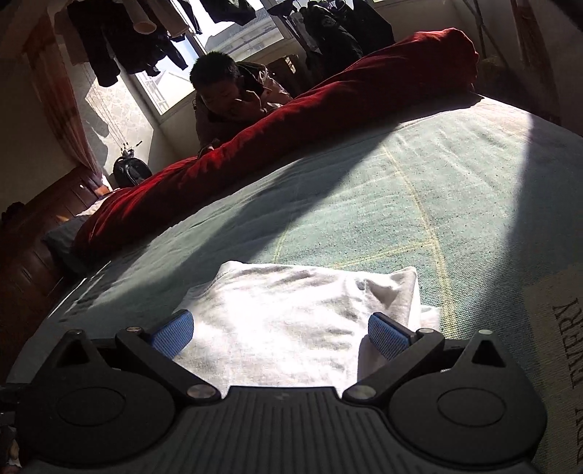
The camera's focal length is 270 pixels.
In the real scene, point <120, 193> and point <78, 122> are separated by 743 mm, point to point.
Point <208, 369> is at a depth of 177 mm.
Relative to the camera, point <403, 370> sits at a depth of 63 mm.
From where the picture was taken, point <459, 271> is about 164 mm away.
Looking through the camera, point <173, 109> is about 2250 mm away.
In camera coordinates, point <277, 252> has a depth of 300 mm.
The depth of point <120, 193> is 1303 mm.
